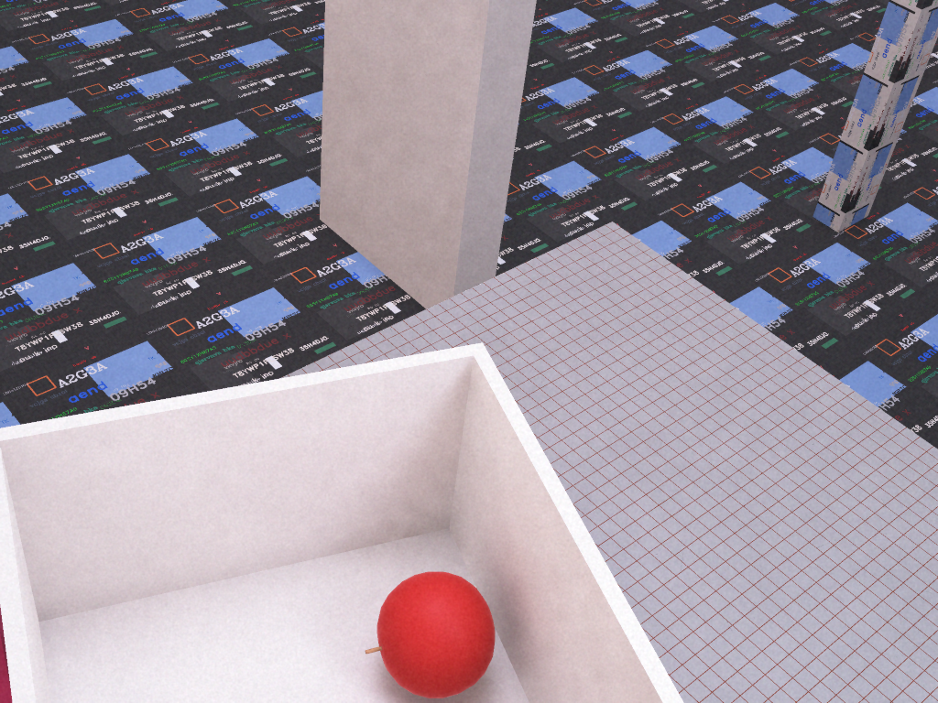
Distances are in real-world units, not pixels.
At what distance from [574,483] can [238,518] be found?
26.7cm

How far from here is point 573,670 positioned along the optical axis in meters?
0.699

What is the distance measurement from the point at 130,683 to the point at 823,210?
2.335m

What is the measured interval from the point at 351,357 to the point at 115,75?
7.273 feet

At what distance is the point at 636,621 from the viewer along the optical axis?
2.069 ft

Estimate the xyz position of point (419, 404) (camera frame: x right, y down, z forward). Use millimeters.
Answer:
(-31, 33, 781)

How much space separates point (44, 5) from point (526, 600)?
2893mm

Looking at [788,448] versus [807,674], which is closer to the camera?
[807,674]

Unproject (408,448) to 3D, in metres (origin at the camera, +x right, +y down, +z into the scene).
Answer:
(-0.040, 0.063, 0.805)

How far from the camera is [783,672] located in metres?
0.823

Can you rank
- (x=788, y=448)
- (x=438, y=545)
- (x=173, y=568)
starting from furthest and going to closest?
(x=788, y=448)
(x=438, y=545)
(x=173, y=568)

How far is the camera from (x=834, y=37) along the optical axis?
352.9 cm

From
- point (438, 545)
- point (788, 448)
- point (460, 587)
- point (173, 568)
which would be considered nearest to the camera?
point (460, 587)

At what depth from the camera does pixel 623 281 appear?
1122 millimetres

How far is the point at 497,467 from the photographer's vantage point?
76.2 centimetres

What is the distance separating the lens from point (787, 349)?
3.525ft

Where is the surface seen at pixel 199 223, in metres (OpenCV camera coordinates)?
(-0.564, -0.267, 2.580)

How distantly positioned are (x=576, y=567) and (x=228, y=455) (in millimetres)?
226

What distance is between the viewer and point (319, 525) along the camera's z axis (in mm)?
825

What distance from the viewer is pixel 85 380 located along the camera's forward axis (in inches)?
86.87

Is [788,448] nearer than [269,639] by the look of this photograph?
No

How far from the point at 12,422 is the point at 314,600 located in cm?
146.0
